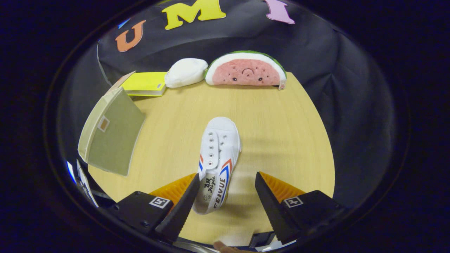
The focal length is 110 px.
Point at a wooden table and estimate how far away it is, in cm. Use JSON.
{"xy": [277, 134], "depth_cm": 27.9}
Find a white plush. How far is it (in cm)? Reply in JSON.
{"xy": [185, 72], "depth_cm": 34.9}
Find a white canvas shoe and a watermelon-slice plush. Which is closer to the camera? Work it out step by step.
White canvas shoe: at (217, 160), depth ≈ 19.4 cm
Watermelon-slice plush: at (246, 70), depth ≈ 31.9 cm
Depths: 19.4 < 31.9
Answer: white canvas shoe
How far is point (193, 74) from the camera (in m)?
0.36
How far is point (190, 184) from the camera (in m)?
0.11
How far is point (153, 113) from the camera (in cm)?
35.1
